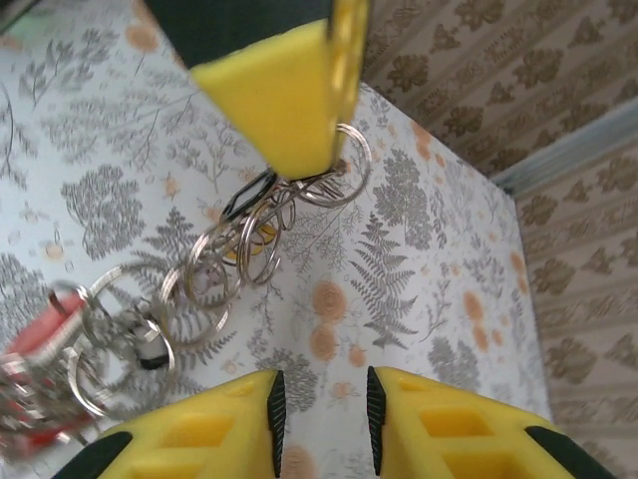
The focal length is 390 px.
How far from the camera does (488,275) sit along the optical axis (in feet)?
1.860

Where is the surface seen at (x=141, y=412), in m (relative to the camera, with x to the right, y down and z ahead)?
(-0.115, 0.110, 0.245)

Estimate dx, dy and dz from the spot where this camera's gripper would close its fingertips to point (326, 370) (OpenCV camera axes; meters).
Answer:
(0.003, 0.079, 0.245)

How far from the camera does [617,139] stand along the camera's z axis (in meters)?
0.647

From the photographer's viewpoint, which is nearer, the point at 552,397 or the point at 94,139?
the point at 94,139

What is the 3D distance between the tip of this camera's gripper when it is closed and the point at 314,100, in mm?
70

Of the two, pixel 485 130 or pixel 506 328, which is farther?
pixel 485 130

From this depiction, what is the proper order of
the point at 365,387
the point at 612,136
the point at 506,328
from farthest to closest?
the point at 612,136 > the point at 506,328 > the point at 365,387

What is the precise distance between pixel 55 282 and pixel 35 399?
0.228 ft

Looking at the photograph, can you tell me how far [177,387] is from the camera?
0.264 metres

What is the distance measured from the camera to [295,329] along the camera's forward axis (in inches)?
13.27

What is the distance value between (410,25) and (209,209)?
44.1 centimetres

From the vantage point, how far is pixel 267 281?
1.110ft

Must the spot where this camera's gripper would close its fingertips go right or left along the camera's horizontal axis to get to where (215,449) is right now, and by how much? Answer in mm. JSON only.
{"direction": "left", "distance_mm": 18}

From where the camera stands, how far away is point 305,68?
9.0 cm

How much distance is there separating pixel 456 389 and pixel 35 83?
1.146 feet

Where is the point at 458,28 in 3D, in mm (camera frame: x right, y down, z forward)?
(201, -310, 568)

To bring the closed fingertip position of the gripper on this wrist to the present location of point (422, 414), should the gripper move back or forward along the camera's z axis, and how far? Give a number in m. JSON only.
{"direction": "back", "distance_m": 0.023}

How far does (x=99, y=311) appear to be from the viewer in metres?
0.250

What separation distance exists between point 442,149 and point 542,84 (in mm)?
190

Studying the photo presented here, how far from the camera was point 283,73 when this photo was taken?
0.091 m

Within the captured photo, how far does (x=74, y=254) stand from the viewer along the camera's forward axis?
25.7 centimetres

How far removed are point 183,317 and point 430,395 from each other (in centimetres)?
24.3

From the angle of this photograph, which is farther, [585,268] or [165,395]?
[585,268]

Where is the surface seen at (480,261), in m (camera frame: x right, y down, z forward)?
(0.233, 0.033, 0.569)

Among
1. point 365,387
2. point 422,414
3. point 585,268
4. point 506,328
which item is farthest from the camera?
point 585,268

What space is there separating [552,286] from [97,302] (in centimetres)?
65.9
